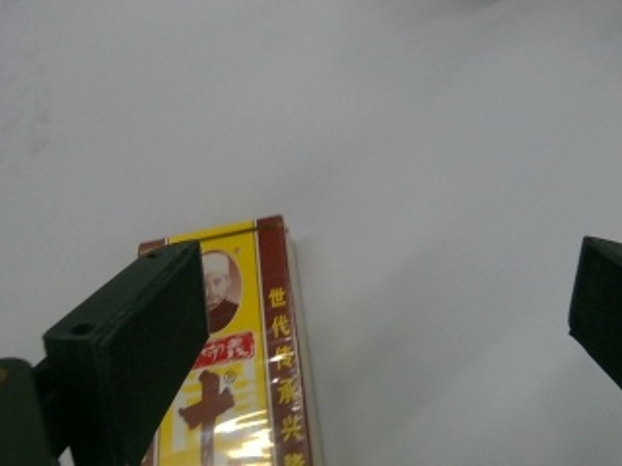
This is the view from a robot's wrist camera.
### Depth comparison between the spot at (288, 123) and the flat yellow-and-maroon cardboard box @ (243, 369): which is farther?
the spot at (288, 123)

### i need the depth for the spot at (399, 253)
Report lengths in centimetres. Say it as you would aloud.
eighteen centimetres

### In three-dimensional space, how far apart are the spot at (387, 193) and the spot at (243, 76), in centimetres? Say it as you would aloud.
twelve centimetres

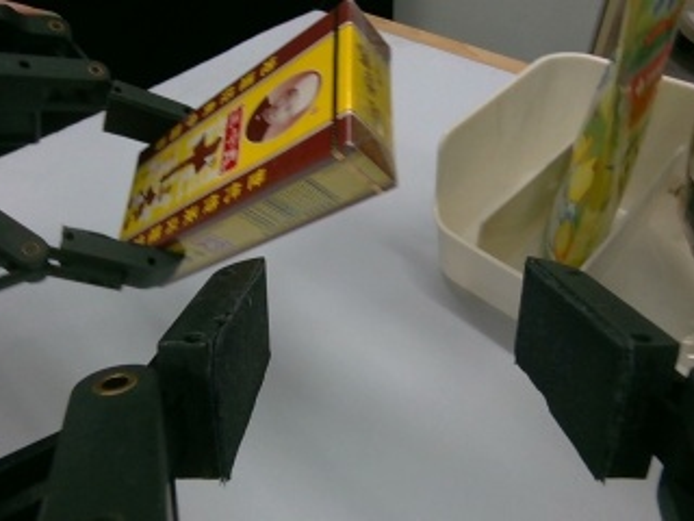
### Depth comparison between the yellow-green squeeze bottle @ (608, 120) and the cream tray @ (502, 153): which is farther?
the cream tray

### i need the depth for the spot at (111, 352)
Report lengths in centimetres. Say it as you would aloud.
twenty-eight centimetres

### In three-dimensional space, how far apart are the spot at (437, 463) and the yellow-green squeeze bottle @ (608, 120), in centimetres? Say it as you would aloud.
seventeen centimetres

